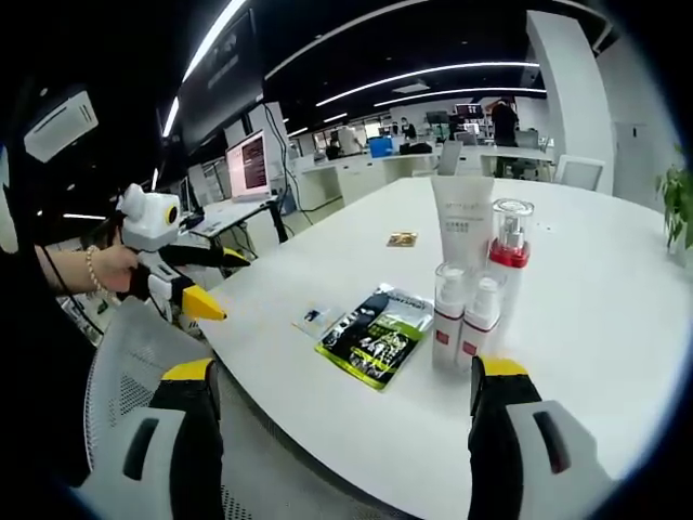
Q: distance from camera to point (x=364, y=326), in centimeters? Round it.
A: 30 cm.
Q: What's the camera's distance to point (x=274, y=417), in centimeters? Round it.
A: 21 cm.
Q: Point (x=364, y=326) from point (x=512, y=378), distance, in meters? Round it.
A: 0.25 m.
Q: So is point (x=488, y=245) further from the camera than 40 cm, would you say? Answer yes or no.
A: No.
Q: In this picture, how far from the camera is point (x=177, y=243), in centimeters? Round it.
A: 26 cm.
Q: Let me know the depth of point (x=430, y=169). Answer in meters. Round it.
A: 2.78 m.
